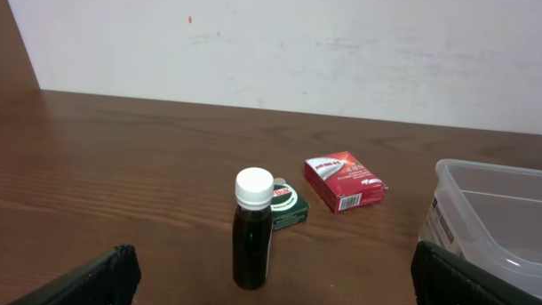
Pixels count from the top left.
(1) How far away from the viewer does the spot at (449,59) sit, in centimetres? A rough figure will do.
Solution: 53 cm, roughly.
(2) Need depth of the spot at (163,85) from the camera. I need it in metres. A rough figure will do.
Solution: Estimated at 0.61 m.
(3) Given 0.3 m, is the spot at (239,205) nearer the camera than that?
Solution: yes
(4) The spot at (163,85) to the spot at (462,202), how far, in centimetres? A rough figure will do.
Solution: About 56 cm.
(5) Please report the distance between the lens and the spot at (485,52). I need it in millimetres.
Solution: Estimated at 524 mm.
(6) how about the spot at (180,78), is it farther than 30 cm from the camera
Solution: yes
